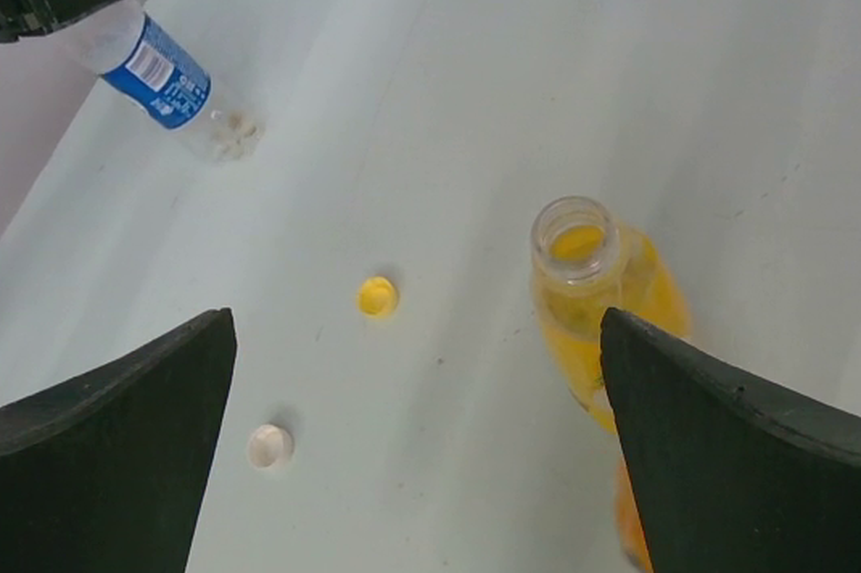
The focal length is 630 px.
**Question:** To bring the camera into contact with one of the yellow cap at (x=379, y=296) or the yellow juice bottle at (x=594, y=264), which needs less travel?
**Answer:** The yellow juice bottle.

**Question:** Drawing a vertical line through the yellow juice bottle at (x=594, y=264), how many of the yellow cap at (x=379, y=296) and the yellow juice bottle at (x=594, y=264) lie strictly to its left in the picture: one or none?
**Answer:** One.

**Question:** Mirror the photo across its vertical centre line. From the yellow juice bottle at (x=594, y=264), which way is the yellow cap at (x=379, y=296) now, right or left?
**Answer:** Right.

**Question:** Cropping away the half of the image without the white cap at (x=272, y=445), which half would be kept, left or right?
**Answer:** Left.

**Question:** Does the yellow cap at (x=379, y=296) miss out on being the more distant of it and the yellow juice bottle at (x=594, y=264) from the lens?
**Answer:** No.

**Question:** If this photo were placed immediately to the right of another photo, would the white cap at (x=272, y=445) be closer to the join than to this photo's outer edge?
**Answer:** Yes.

